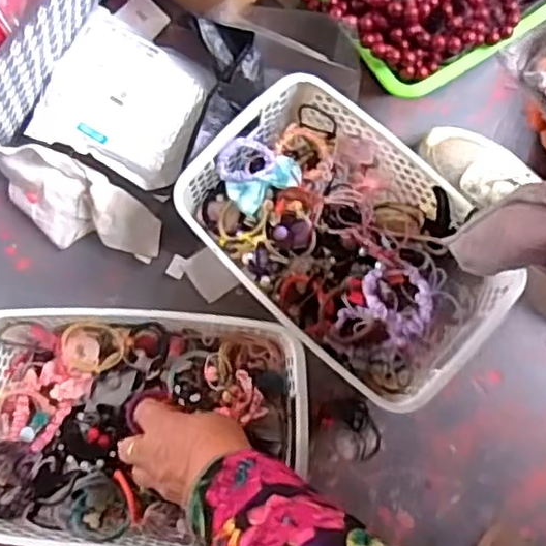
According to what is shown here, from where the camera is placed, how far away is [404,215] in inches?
26.48

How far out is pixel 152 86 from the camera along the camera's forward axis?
71.5 cm

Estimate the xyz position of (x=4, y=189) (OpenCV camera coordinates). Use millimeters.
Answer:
(-291, -90, 722)

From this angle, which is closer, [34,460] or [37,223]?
[34,460]

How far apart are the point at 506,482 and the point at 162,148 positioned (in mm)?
475

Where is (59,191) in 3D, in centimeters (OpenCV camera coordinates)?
(-22.3, -8.5, 69.9)

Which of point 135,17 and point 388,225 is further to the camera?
point 135,17

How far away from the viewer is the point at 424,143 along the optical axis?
727mm

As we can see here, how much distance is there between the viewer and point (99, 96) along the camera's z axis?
703 millimetres

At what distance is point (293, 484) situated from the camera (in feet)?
1.435

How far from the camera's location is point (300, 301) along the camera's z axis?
0.673 meters

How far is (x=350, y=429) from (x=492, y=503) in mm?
153

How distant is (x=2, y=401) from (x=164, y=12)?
45.6 cm

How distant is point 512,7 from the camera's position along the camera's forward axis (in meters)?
0.703

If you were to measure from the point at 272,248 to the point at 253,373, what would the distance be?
12.1 cm

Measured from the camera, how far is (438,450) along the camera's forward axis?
70.8 centimetres

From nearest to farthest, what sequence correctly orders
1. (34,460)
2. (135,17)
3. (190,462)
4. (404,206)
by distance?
1. (190,462)
2. (34,460)
3. (404,206)
4. (135,17)

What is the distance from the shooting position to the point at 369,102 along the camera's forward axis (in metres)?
0.773

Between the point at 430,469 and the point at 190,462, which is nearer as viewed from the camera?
the point at 190,462

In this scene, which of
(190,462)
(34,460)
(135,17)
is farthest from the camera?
(135,17)

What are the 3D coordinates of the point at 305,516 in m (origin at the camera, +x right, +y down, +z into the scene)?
(0.017, 0.133, 0.391)

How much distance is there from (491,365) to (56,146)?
0.505 metres

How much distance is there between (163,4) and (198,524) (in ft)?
1.845
